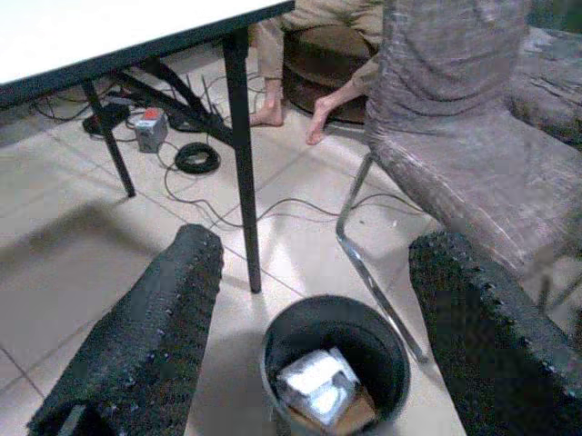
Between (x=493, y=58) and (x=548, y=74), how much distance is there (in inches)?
13.39

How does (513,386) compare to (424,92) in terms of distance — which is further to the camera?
(424,92)

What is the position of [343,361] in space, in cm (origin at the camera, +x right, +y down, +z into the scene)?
(10.3, 29.4, 73.7)

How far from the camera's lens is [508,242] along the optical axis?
582 millimetres

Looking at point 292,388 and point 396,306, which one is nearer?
point 292,388

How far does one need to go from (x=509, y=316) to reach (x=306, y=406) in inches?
28.86

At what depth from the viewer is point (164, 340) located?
6.3 centimetres

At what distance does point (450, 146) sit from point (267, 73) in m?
0.868

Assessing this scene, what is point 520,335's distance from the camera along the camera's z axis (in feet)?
0.205

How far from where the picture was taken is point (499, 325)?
0.066 metres

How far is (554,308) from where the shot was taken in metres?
0.914

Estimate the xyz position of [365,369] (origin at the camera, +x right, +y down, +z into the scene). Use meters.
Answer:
(0.147, 0.313, 0.742)

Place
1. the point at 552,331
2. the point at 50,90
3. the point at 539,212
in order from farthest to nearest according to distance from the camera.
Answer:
the point at 539,212, the point at 50,90, the point at 552,331

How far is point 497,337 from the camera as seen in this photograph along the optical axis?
0.067 m

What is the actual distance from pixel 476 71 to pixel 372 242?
0.518 m

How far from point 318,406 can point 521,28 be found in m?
0.887

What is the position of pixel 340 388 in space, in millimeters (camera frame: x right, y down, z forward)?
(94, 337, 713)

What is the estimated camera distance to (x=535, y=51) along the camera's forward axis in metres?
1.140

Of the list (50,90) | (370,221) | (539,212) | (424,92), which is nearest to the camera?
(50,90)

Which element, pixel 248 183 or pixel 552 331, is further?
pixel 248 183

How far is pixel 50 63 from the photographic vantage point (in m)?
0.329

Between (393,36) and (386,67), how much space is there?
56 mm

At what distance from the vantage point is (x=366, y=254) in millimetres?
1067
